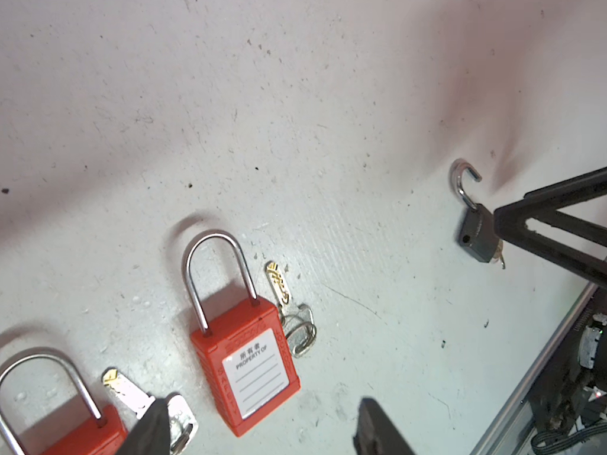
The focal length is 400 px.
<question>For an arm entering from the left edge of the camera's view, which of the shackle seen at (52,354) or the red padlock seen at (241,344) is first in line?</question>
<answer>the shackle</answer>
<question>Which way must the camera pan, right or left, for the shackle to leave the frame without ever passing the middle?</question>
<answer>right</answer>
